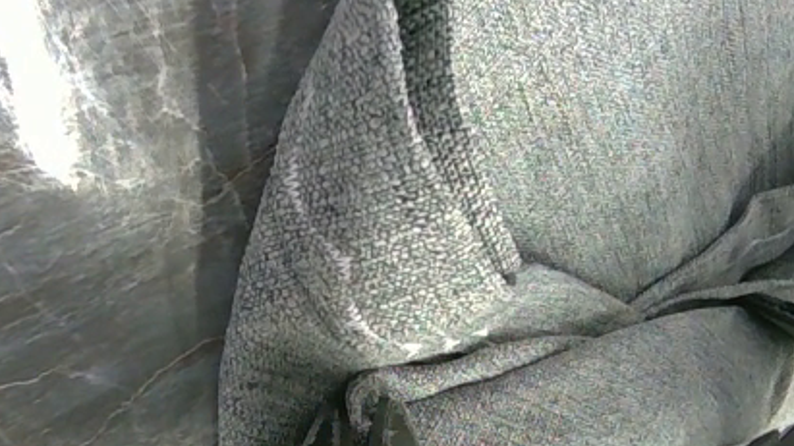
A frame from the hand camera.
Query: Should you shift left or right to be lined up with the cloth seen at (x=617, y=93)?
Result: right
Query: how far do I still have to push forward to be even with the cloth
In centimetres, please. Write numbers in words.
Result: seven centimetres
